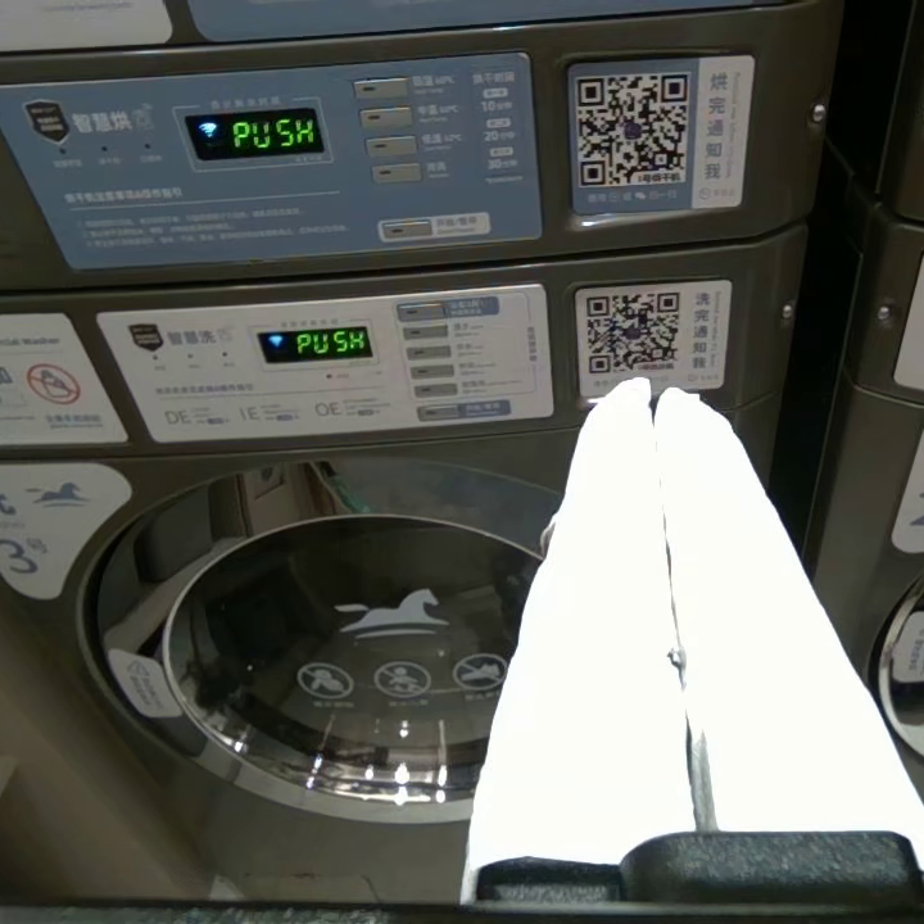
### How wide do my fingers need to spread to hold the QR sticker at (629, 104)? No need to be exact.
Just about 6 centimetres.

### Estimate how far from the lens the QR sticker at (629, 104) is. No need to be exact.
Its depth is about 46 centimetres.

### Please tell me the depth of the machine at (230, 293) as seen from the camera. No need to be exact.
About 52 centimetres from the camera.

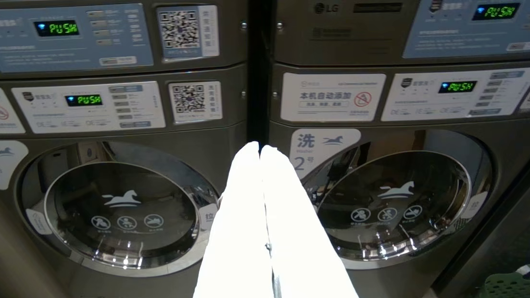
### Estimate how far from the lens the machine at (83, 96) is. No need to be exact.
Its depth is about 62 centimetres.

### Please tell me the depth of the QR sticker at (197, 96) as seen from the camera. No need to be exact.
About 64 centimetres from the camera.

